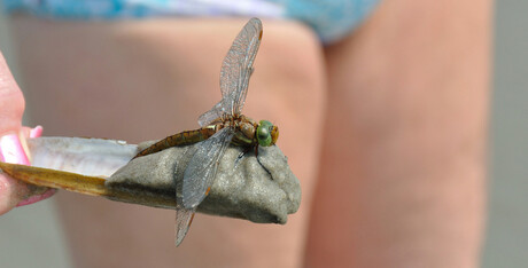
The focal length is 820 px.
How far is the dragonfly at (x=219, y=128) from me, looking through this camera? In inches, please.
9.1 inches.
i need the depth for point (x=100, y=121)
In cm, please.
Close to 32.1 centimetres.
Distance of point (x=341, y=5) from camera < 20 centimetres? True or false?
False.
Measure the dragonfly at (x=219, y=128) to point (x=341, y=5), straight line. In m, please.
About 0.117 metres, straight-line.
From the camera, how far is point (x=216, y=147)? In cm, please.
Around 22.3 centimetres.
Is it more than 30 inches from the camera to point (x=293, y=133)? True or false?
False.
